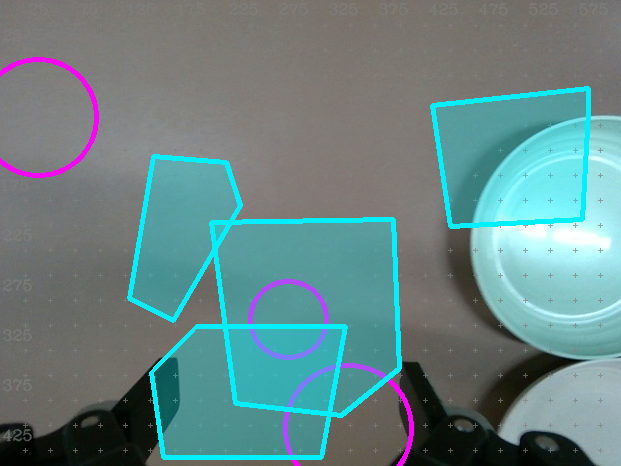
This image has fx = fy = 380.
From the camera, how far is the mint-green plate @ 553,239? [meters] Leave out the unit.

0.322

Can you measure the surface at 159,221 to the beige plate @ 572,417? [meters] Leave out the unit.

0.410

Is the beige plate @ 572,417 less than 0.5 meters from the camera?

yes

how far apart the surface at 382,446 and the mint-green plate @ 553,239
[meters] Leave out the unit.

0.241

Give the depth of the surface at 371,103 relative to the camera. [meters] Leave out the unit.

0.326

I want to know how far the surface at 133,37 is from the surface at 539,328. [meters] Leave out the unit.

0.434

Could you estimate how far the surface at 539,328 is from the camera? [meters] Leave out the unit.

0.318

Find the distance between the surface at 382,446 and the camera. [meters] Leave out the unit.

0.348

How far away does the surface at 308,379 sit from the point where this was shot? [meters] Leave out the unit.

0.345

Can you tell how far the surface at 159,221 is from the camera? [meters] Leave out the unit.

0.339

